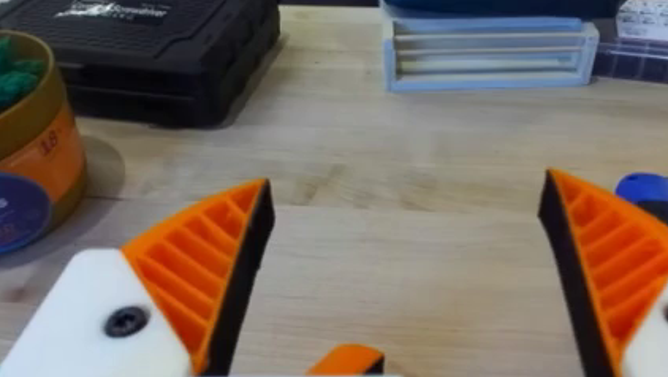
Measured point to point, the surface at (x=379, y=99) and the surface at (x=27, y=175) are 11 in apart.
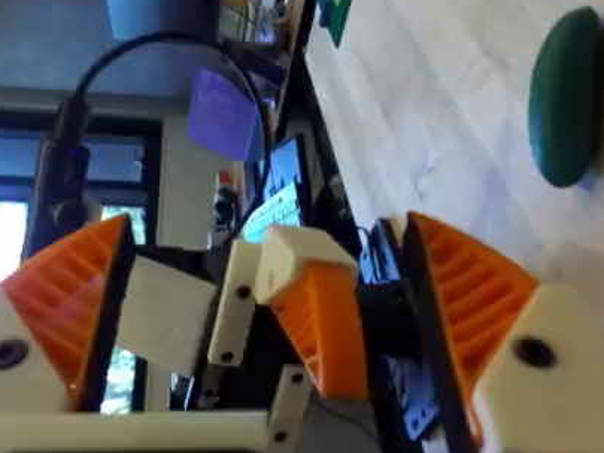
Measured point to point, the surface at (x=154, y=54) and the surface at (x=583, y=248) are 104 in apart.
